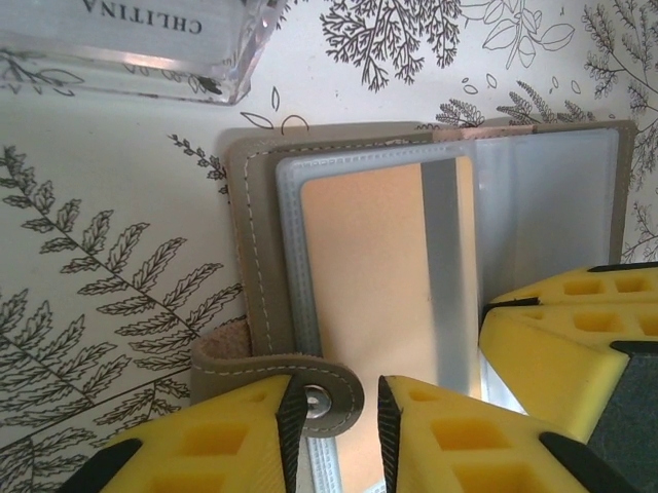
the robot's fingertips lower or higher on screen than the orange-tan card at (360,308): Lower.
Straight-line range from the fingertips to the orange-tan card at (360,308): 2.1 centimetres.
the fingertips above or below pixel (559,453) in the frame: Above.
